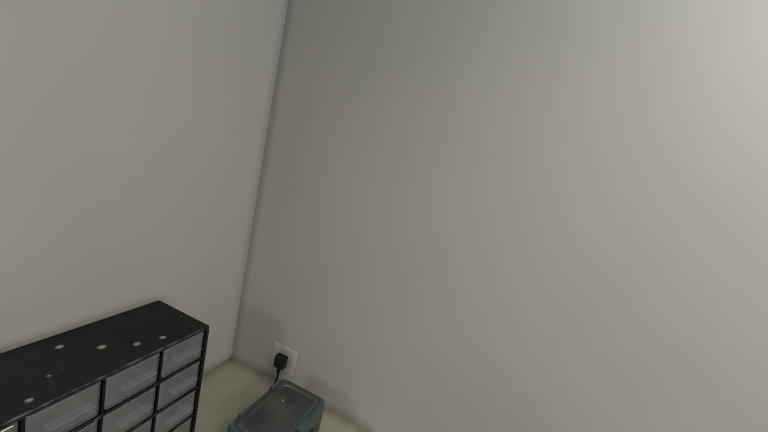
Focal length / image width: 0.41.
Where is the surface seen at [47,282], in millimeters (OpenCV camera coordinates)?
(-574, 113, 565)

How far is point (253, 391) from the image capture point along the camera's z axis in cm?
95.7

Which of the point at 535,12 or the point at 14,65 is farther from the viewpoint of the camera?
the point at 535,12

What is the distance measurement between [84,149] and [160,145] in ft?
0.429

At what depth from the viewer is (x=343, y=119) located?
0.859 meters

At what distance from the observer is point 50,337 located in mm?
585

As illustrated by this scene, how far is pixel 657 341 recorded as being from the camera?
66.3cm

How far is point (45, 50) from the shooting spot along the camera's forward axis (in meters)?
0.484

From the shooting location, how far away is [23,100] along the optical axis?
0.477 metres

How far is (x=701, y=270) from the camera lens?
0.627 m

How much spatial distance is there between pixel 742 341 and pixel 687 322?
0.087 metres

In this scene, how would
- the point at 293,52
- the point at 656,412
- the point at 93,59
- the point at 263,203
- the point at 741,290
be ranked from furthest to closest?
1. the point at 263,203
2. the point at 293,52
3. the point at 656,412
4. the point at 741,290
5. the point at 93,59

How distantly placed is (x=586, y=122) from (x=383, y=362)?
29.27 inches

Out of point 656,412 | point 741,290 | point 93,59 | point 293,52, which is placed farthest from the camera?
point 293,52

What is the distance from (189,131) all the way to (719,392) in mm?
1197

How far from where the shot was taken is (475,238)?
76.9 centimetres

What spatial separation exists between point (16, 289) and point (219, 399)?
554mm

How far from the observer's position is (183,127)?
71.2 centimetres

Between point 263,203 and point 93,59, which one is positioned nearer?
point 93,59

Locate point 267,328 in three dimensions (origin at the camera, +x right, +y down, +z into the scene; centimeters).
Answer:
(-35.7, 34.5, 101.4)

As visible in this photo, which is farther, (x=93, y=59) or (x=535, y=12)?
(x=535, y=12)

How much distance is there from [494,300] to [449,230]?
0.627 feet

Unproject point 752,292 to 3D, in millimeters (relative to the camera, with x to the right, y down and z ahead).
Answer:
(673, 140, 604)
